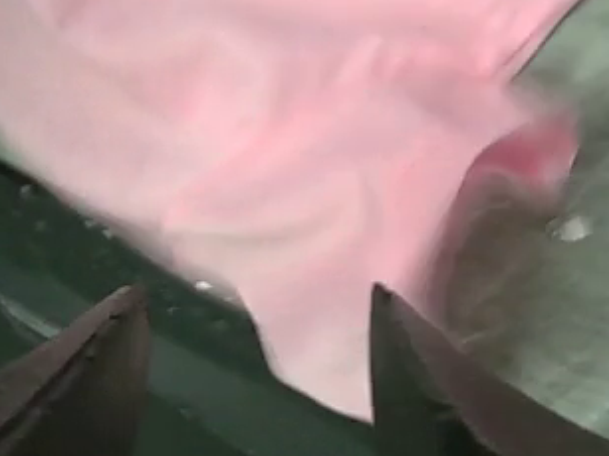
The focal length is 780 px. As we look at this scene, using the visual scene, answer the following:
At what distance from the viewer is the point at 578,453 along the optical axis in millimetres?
73

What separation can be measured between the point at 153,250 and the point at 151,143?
4.6 cm

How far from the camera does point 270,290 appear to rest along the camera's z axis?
0.299m

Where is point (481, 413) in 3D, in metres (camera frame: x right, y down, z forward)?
(0.019, 0.021, 0.087)

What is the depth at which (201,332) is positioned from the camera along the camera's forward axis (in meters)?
0.326

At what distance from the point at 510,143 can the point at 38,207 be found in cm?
21.9

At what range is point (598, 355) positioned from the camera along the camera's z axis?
0.799 ft

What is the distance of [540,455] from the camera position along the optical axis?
2.88 inches

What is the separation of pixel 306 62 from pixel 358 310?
90 mm

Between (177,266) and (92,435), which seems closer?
(92,435)

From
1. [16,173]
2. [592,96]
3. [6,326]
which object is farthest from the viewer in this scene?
[6,326]

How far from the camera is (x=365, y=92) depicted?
10.11 inches

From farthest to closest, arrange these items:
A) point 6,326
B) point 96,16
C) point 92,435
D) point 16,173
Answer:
point 6,326 > point 16,173 > point 96,16 > point 92,435

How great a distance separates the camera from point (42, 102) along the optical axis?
1.102ft

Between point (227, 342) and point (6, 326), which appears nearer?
point (227, 342)

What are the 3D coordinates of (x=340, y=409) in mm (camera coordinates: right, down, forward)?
(13, 68, 295)

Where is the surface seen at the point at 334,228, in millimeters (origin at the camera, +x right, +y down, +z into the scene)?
(10, 0, 279)

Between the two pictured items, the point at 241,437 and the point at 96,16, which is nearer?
the point at 96,16

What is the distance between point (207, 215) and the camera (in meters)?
0.307

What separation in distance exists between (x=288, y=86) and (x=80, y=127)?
0.351ft

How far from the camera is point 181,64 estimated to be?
292 millimetres

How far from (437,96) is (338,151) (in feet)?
0.136

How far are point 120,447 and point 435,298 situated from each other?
161 millimetres
